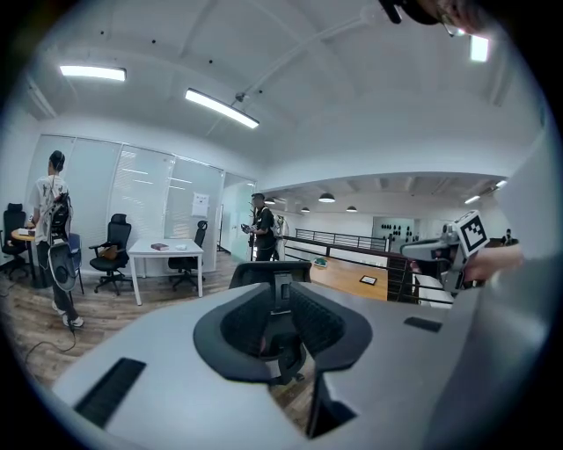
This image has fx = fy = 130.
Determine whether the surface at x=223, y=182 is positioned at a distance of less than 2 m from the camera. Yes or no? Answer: no
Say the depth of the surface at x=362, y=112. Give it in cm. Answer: Around 185 cm.
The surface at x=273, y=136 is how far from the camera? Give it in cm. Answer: It's roughly 326 cm from the lens.
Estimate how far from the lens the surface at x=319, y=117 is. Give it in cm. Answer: Roughly 249 cm.
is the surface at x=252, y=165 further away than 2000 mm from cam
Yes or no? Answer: yes
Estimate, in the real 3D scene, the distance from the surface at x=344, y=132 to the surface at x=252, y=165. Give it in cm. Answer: About 234 cm, straight-line.
